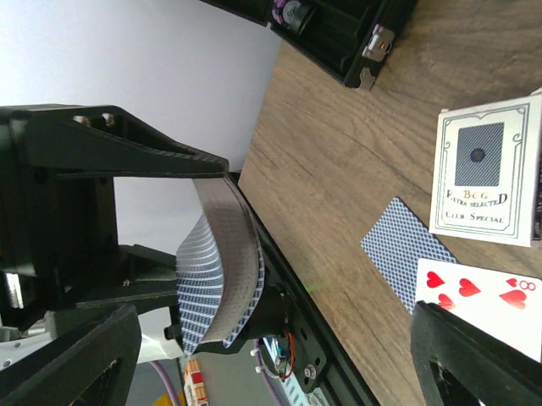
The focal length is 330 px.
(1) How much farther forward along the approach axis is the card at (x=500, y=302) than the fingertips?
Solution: 9.8 centimeters.
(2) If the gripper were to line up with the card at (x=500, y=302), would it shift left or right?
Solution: Right.
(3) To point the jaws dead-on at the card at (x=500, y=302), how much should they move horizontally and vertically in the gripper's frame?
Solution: Right 14.9 centimeters / down 7.9 centimeters.
